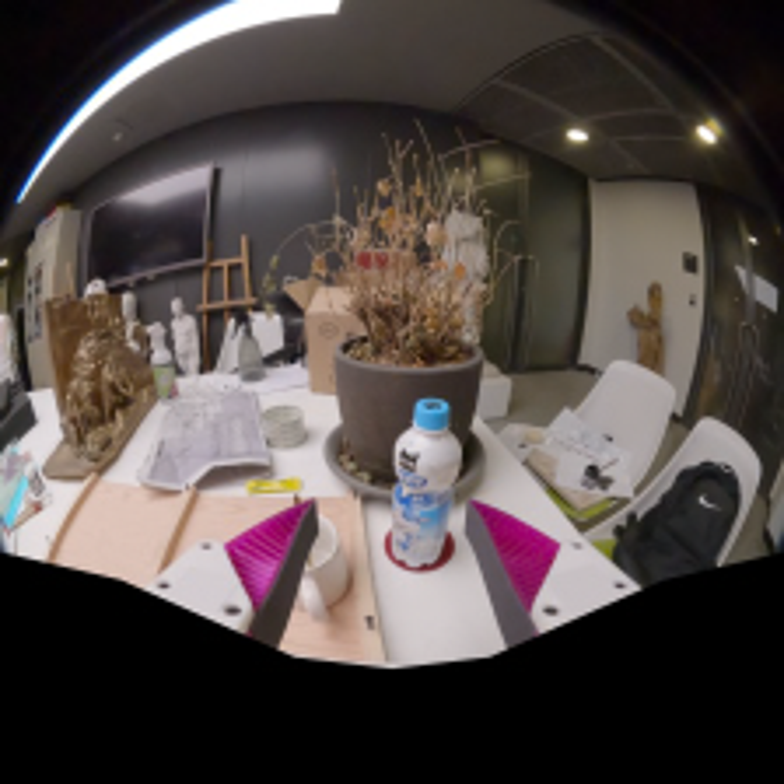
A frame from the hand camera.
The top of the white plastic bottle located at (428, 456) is 20.7 cm above the tabletop.
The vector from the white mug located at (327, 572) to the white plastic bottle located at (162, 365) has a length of 73.0 cm.
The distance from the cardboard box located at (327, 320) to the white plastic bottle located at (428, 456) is 54.5 cm.
